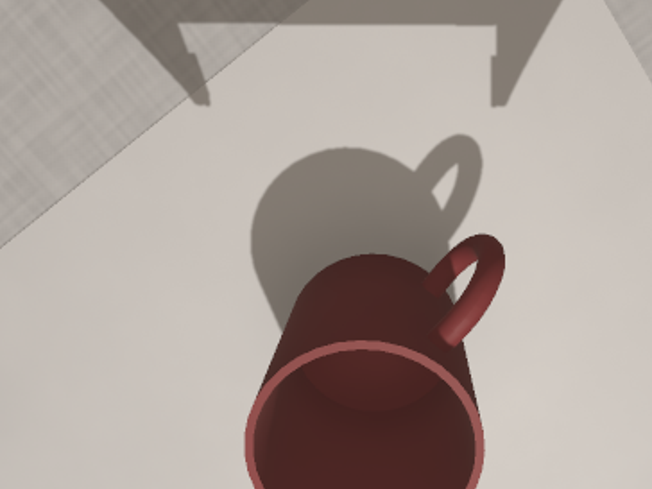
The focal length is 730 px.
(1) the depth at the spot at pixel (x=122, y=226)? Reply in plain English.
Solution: The distance from the camera to the spot at pixel (x=122, y=226) is 33.4 centimetres.
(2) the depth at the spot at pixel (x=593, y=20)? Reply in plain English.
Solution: The distance from the camera to the spot at pixel (x=593, y=20) is 29.3 centimetres.
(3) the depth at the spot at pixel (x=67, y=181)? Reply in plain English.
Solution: The distance from the camera to the spot at pixel (x=67, y=181) is 33.3 centimetres.
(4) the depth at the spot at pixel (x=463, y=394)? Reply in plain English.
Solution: The distance from the camera to the spot at pixel (x=463, y=394) is 22.7 centimetres.
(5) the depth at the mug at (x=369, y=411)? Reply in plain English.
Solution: The distance from the camera to the mug at (x=369, y=411) is 34.1 centimetres.
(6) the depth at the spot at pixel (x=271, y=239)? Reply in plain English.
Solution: The distance from the camera to the spot at pixel (x=271, y=239) is 32.9 centimetres.
